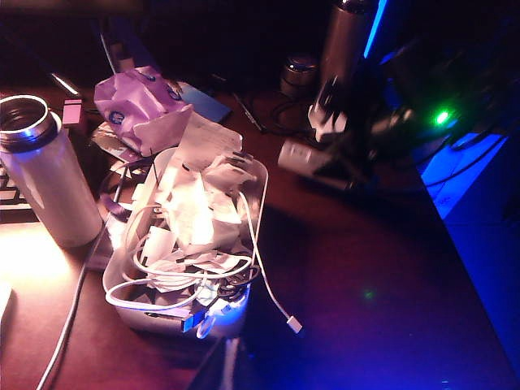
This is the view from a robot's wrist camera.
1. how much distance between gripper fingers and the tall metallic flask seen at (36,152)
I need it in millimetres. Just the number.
349
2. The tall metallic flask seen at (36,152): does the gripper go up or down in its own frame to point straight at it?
down
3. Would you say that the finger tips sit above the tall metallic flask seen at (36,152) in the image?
no
